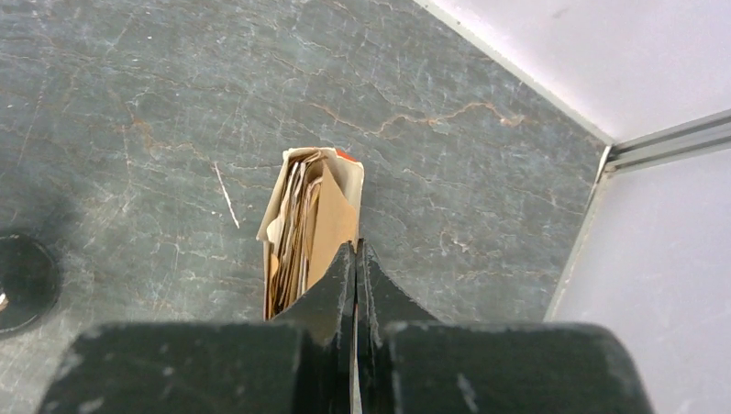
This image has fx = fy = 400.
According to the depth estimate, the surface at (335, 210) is twenty-eight centimetres from the camera.
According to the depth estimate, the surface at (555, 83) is fifty centimetres from the camera.
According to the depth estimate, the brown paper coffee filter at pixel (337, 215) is twenty-eight centimetres from the camera.
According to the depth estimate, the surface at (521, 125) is forty-nine centimetres from the camera.
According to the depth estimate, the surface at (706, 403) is thirty-one centimetres from the camera.
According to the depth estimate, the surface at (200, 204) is thirty-eight centimetres from the camera.
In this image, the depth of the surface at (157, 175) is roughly thirty-seven centimetres.
